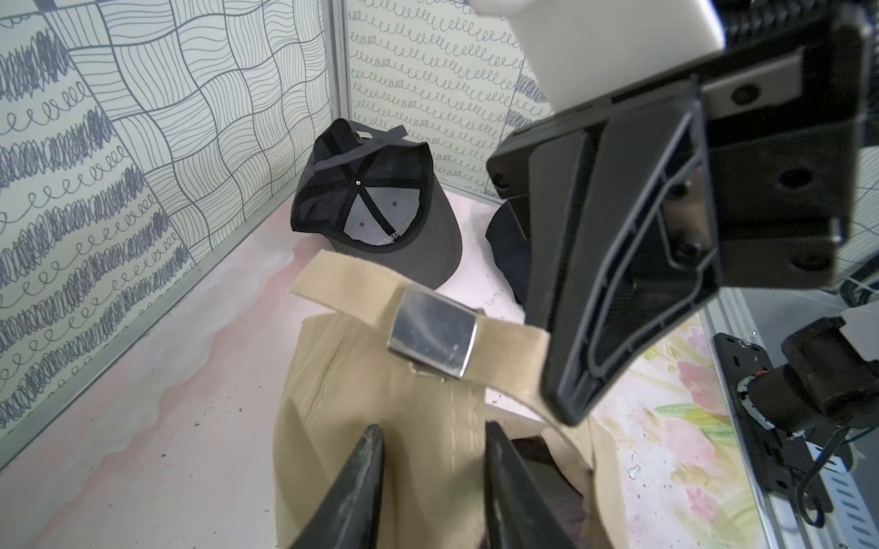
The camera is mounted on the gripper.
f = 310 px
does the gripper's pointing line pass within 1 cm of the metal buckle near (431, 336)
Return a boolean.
False
